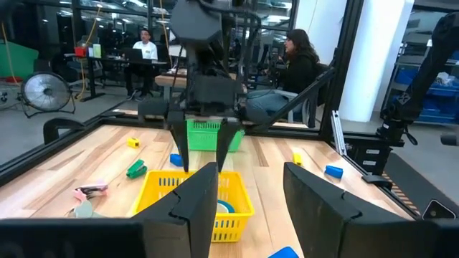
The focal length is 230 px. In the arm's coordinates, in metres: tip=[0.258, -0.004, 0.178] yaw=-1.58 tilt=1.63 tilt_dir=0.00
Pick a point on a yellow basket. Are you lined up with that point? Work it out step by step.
Yellow basket: at (161, 182)
Going straight down, the gripper lands: below the picture
Error right in the picture ≈ -0.112 m
Error up in the picture ≈ 0.239 m
Picture right, in the arm's axes = (cos(yaw), sin(yaw)) = (cos(-1.58), sin(-1.58)) = (-0.009, -1.000)
Picture up, in the arm's axes = (-sin(yaw), cos(yaw)) = (1.000, -0.009)
Move = error right · picture right + error up · picture up = -0.112 · (-0.009, -1.000) + 0.239 · (1.000, -0.009) = (0.240, 0.110) m
Goal = tip + move = (0.258, -0.004) + (0.240, 0.110) = (0.498, 0.106) m
Length of the move = √(0.240² + 0.110²) = 0.264 m
Lined up (within 0.02 m)? 0.264 ≥ 0.02, so no
